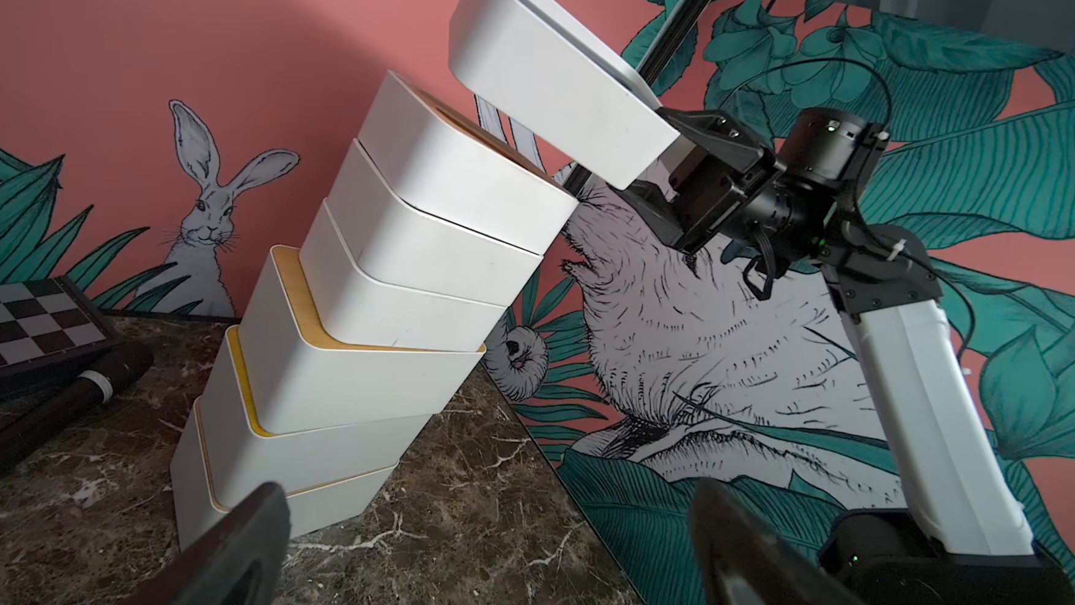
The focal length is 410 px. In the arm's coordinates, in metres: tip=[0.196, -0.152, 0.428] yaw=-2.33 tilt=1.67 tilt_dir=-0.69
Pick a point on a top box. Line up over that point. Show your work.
Top box: at (447, 168)
Spot straight below the gripper: below the image
Gap right in the image ~ -0.045 m
Gap up in the image ~ 0.222 m
Image right, in the arm's axes = (cos(yaw), sin(yaw)) = (cos(-2.33), sin(-2.33)) = (-0.688, -0.725)
Image up, in the arm's axes = (-sin(yaw), cos(yaw)) = (0.725, -0.688)
Move = gap right * image right + gap up * image up = -0.045 * (-0.688, -0.725) + 0.222 * (0.725, -0.688) = (0.192, -0.120) m
New position = tip + move = (0.196, -0.152) + (0.192, -0.120) = (0.388, -0.272) m
Length of the move = sqrt(0.192**2 + (-0.120)**2) = 0.226 m
Lined up to begin with (within 0.02 m)? 0.226 >= 0.02, so no
